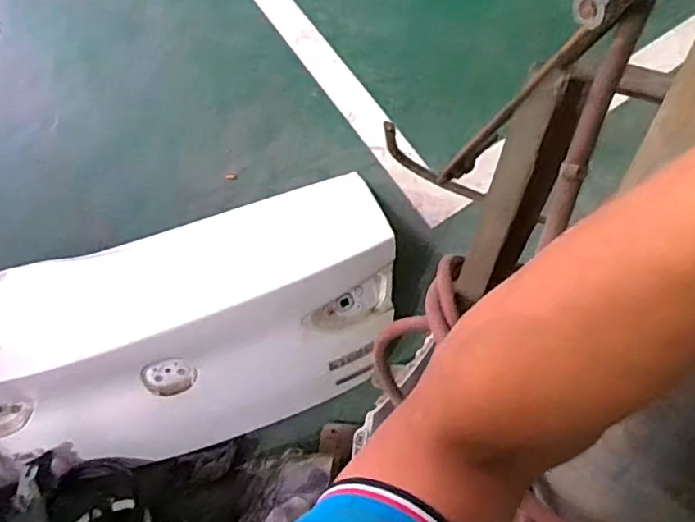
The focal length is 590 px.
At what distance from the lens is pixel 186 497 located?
136.2 centimetres

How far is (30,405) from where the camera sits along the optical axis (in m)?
1.294

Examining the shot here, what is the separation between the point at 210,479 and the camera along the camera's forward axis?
1.377 meters

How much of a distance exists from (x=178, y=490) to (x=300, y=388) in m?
0.365

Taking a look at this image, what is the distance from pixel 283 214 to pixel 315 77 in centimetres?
47.8

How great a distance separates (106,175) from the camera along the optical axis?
1710 millimetres

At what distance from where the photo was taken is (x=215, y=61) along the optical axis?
1.780 metres

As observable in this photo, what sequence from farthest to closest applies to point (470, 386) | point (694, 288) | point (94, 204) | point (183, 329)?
point (94, 204), point (183, 329), point (470, 386), point (694, 288)

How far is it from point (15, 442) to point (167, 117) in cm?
96.1

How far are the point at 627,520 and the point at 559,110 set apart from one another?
0.320 metres

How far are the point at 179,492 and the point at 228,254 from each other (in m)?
0.583

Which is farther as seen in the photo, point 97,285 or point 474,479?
point 97,285

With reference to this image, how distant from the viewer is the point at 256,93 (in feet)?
5.875

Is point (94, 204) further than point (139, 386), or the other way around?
point (94, 204)

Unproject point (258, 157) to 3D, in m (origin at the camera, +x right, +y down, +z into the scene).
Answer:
(-0.273, -0.317, 1.801)

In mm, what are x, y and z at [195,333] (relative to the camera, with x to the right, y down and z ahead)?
(-339, 161, 1303)

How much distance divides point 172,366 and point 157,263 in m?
0.288

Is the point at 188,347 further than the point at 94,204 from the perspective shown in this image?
No

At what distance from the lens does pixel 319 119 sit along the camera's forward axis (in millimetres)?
1785

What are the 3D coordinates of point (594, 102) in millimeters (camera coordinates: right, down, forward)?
(174, -112, 427)

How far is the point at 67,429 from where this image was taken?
4.321 ft

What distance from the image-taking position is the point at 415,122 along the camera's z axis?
1758mm

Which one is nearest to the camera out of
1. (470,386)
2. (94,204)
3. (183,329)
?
(470,386)
